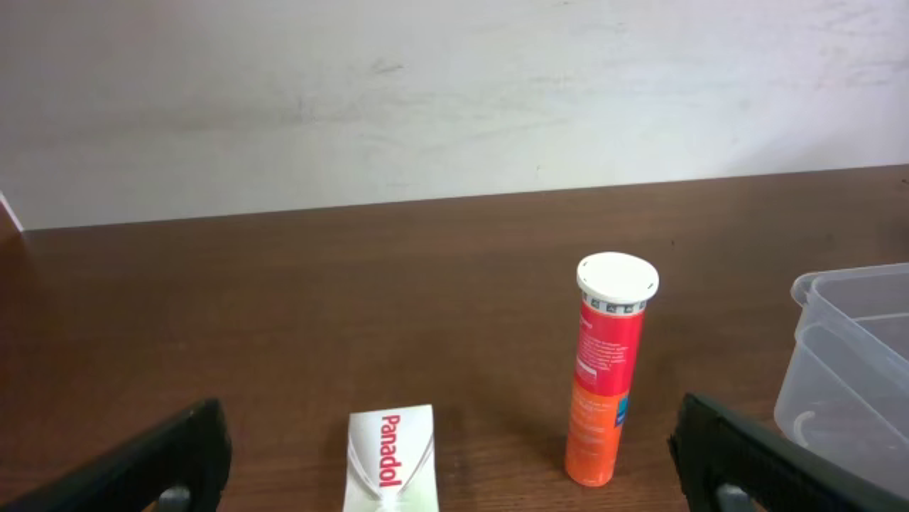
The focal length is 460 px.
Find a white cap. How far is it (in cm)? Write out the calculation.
Location: (617, 278)
Edges: (577, 278), (658, 278)
Span in pixels = 658 - 577 = 81 px
Physical span ≈ 3.5 cm
Distance from the camera = focal length × physical span / span in pixels = 460 × 3.5 / 81 = 19.9 cm
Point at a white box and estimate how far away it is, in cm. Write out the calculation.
Location: (389, 434)
Edges: (348, 458), (433, 458)
Span in pixels = 433 - 348 = 85 px
Physical span ≈ 4.7 cm
Distance from the camera = focal length × physical span / span in pixels = 460 × 4.7 / 85 = 25.4 cm
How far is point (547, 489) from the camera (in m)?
0.259
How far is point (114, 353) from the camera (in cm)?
38.4
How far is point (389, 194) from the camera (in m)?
0.620
